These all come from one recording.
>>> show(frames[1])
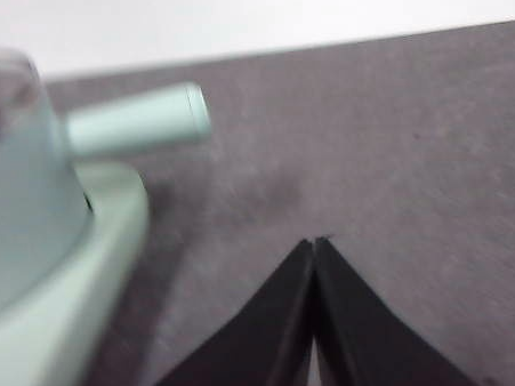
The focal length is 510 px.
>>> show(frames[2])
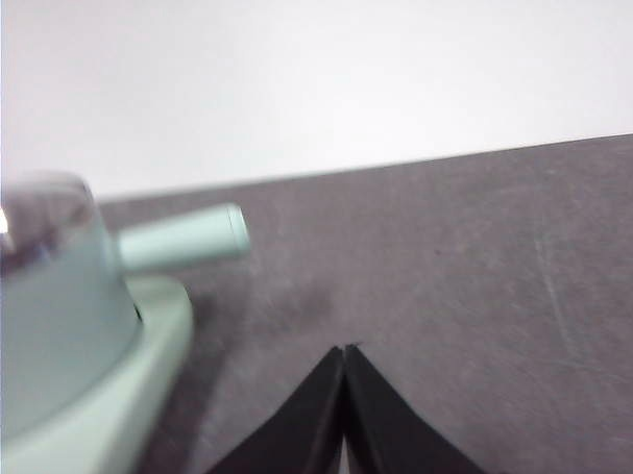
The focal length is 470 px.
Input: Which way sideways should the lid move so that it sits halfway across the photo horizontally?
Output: Right
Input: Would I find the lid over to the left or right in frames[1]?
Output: Left
